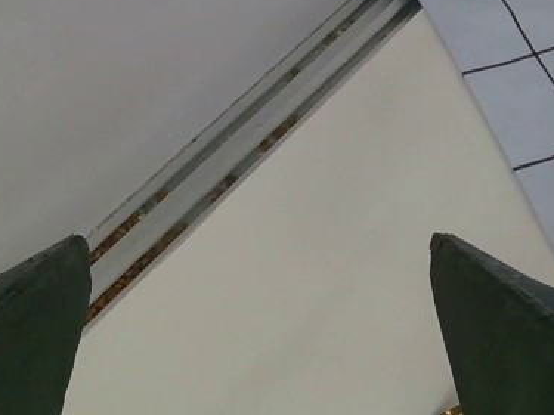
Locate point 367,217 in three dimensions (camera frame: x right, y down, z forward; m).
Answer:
(0.062, 0.007, 0.399)

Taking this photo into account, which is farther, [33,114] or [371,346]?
[371,346]

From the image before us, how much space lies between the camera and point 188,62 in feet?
1.25

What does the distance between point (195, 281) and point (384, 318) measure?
12.5 cm

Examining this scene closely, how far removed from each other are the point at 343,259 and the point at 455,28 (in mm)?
214

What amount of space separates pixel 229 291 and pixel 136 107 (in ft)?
0.44

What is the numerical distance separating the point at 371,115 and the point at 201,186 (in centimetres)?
13.8

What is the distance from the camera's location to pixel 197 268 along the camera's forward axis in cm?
38.4

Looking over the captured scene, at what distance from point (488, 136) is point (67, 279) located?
14.28 inches

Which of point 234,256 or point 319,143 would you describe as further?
point 319,143

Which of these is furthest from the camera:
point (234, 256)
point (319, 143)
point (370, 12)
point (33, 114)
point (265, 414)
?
point (370, 12)

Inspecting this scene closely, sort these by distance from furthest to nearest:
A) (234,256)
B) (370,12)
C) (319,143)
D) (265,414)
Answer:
(370,12), (319,143), (234,256), (265,414)

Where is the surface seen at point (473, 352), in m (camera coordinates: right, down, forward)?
(0.041, 0.030, 0.122)

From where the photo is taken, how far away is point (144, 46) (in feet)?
1.08

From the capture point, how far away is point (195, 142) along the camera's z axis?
470 mm

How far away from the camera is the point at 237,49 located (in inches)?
16.56

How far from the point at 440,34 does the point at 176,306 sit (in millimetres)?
292

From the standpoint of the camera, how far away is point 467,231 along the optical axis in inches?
15.68

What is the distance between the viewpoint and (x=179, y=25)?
0.34 m

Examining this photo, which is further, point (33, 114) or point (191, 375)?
point (191, 375)

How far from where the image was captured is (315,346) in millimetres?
369

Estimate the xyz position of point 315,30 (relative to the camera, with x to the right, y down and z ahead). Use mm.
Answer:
(34, -159, 508)

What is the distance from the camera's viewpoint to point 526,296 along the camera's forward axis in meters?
0.10
